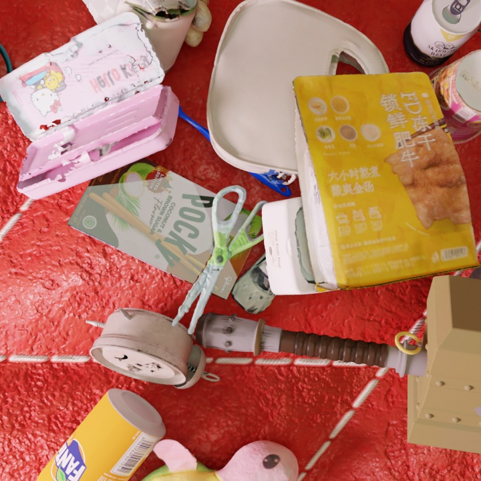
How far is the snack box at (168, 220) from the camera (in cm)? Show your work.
Edges: (89, 183), (245, 259)
Actual span parallel to the image plane ≈ 19.2 cm
Apparent span = sqrt((245 - 89)^2 + (259 - 183)^2) = 174 px
Focal length ≈ 610 px
Distance = focal length * actual span / apparent span = 610 * 19.2 / 174 = 67.3 cm
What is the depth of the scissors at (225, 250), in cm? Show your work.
Edges: (241, 186), (193, 333)
Actual span parallel to the image plane ≈ 16.8 cm
Apparent span = sqrt((241 - 193)^2 + (333 - 186)^2) = 155 px
Distance = focal length * actual span / apparent span = 610 * 16.8 / 155 = 66.1 cm
